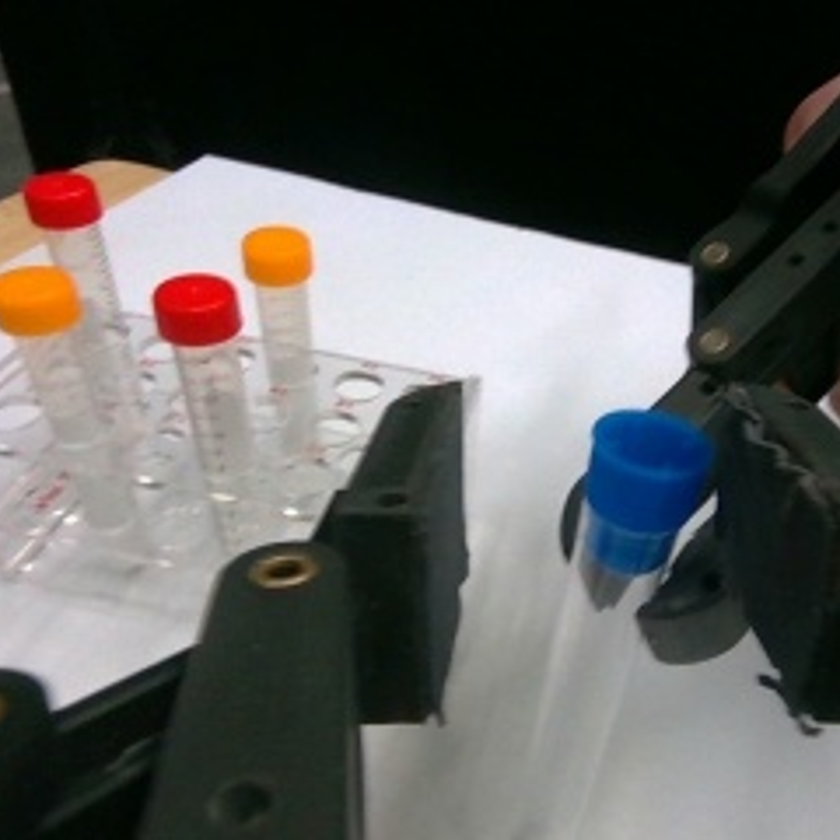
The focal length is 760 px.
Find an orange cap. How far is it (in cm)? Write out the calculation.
Position in the image: (33, 292)
Opposite edges: (33, 267), (33, 334)
Apparent size = 334 − 267 = 67 px
Real size ≈ 1.9 cm
Distance = focal length × real size / apparent size = 760 × 1.9 / 67 = 21.6 cm
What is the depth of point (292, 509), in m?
0.223
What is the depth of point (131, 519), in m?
0.256
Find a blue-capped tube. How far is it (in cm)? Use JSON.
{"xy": [652, 449], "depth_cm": 10.5}
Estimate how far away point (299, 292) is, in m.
0.241
